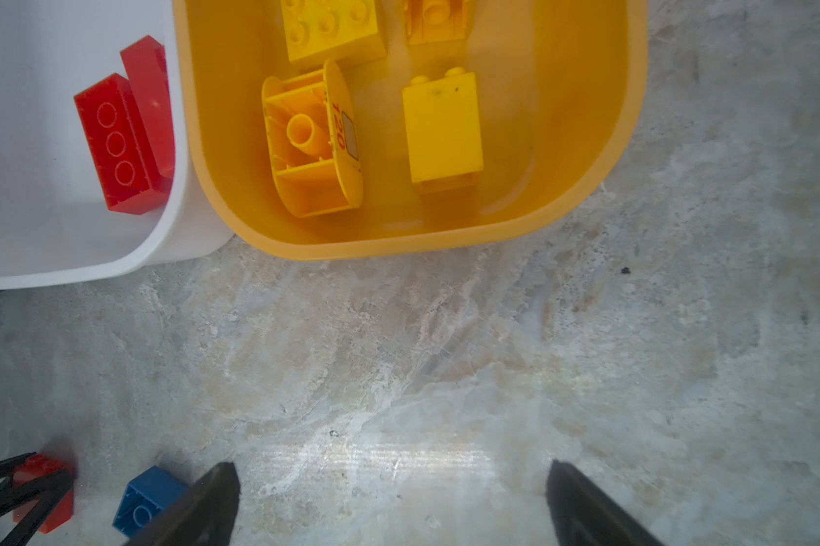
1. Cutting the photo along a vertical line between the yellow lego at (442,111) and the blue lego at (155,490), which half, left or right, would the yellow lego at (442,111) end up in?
Right
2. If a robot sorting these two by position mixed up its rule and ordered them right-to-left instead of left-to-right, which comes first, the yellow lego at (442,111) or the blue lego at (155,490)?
The yellow lego
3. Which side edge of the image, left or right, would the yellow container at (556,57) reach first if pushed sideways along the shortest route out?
Right
